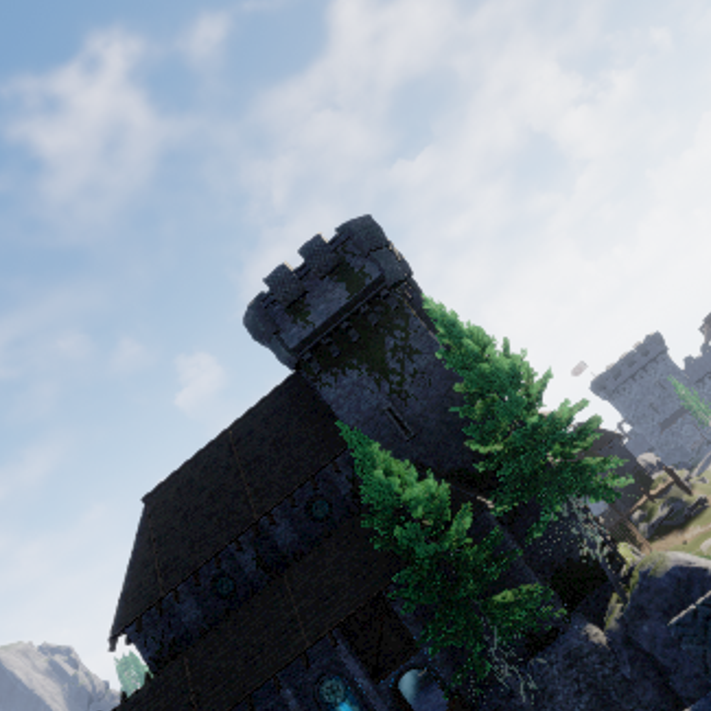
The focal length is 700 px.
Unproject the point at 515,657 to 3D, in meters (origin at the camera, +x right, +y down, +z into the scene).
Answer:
(6.41, 11.96, 27.10)

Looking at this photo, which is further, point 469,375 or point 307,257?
point 307,257

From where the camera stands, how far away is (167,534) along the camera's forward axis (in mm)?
36516

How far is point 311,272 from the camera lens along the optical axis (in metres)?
34.1

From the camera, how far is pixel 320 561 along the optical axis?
102 feet

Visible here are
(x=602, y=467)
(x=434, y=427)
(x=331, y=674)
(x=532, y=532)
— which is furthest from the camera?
(x=434, y=427)

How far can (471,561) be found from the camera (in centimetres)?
2423

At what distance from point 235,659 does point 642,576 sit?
1760cm

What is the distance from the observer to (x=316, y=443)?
33.9m

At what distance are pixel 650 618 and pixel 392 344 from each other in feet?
52.8

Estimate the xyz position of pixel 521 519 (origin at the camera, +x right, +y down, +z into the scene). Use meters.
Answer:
(7.50, 7.32, 30.51)

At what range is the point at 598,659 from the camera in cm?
2544

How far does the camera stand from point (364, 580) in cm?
2909

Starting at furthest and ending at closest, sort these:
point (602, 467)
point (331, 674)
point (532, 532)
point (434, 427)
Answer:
point (434, 427) > point (331, 674) > point (532, 532) > point (602, 467)

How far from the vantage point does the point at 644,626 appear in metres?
23.4

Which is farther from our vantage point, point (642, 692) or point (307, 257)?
point (307, 257)

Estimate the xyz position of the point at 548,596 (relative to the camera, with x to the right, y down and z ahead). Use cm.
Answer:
(693, 859, 2431)

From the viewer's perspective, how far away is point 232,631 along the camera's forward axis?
104ft

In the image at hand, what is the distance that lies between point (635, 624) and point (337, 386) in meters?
16.6

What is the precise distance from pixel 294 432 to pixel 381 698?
510 inches

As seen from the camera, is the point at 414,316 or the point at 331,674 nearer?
the point at 331,674

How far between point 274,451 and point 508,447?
13548mm

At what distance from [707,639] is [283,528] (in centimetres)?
2784
